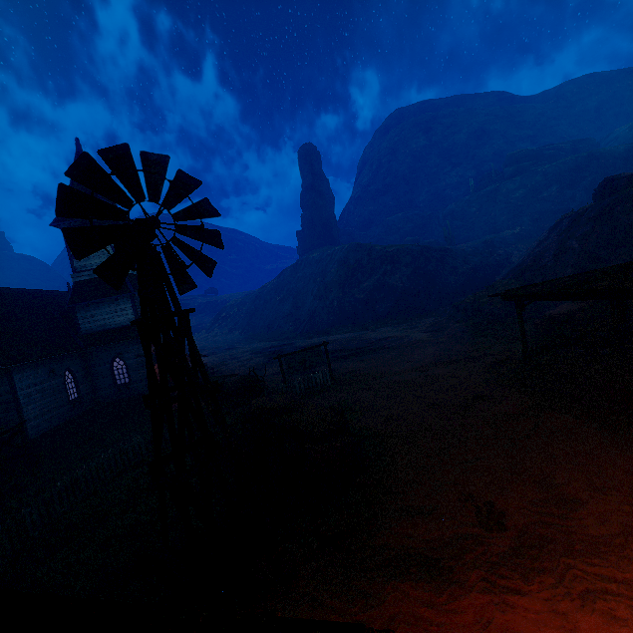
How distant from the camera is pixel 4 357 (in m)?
15.8

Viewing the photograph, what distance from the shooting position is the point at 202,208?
6672 mm

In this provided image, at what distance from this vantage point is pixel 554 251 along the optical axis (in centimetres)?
2699

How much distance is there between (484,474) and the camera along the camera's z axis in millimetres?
7732

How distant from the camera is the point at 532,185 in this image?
58.7 m

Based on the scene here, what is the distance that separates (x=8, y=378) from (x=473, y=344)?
2577 centimetres

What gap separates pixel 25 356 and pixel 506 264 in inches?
2048

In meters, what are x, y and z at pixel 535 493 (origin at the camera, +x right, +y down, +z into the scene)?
(4.67, 3.76, 6.76)

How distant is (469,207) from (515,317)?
5352 cm

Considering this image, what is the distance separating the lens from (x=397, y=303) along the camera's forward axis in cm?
4164

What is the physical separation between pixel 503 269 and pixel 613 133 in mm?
64613

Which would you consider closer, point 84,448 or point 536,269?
point 84,448

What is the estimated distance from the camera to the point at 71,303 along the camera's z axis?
21592 millimetres

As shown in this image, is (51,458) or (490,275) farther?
(490,275)

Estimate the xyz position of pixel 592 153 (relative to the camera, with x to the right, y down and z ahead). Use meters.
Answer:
(47.76, -28.24, 54.79)

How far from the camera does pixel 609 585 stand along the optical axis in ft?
15.4

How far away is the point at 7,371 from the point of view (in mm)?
15955

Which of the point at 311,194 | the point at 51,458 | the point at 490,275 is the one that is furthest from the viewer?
the point at 311,194

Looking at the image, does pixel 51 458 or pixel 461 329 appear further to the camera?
pixel 461 329

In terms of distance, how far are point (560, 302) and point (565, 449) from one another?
1920cm

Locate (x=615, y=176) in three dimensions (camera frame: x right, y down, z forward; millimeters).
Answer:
(26914, -12551, 28510)

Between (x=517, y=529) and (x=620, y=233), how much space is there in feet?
85.9

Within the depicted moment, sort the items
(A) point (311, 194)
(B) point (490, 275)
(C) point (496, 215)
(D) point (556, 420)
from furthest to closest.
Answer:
(A) point (311, 194) → (C) point (496, 215) → (B) point (490, 275) → (D) point (556, 420)
